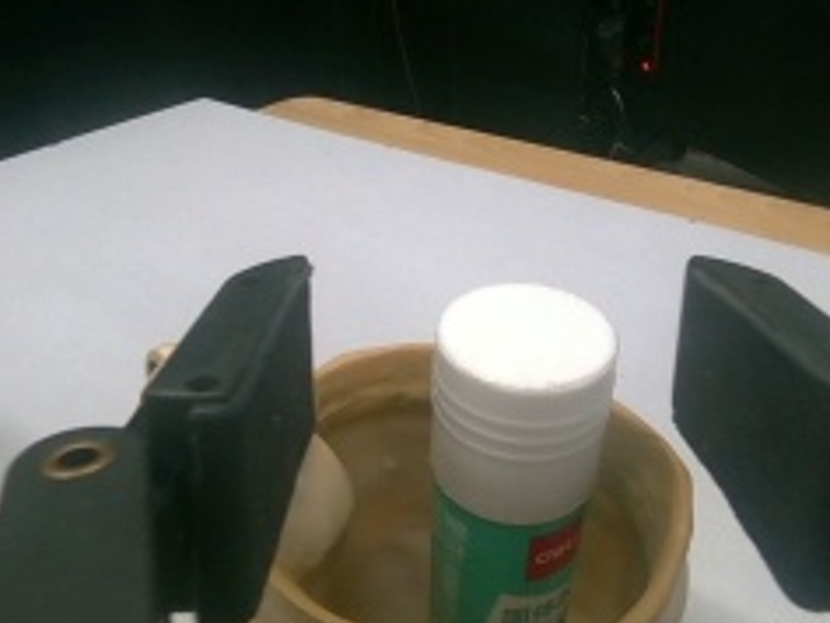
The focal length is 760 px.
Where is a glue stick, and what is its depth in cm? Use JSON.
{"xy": [527, 344], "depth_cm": 10.4}
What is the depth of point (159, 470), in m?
0.069
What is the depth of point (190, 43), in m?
1.209
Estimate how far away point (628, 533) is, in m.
0.136
